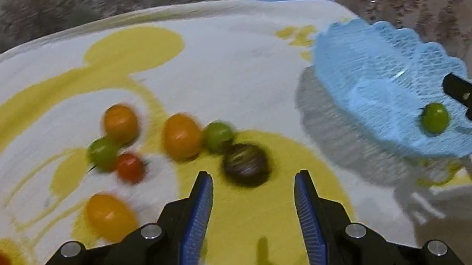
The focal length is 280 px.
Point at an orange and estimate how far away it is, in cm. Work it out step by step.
Location: (182, 132)
Edge pixels: (182, 113), (182, 160)
Size in the image = 160 − 113 = 47 px
Physical size ≈ 4.2 cm
Distance from the camera = focal length × physical size ÷ size in the image = 280 × 4.2 ÷ 47 = 25.0 cm
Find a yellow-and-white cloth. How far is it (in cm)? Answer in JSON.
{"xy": [205, 53], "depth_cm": 35.6}
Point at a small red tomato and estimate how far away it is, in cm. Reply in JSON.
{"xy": [129, 167], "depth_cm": 21.0}
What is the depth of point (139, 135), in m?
0.259
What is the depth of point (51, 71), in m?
0.316
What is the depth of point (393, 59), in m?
0.329
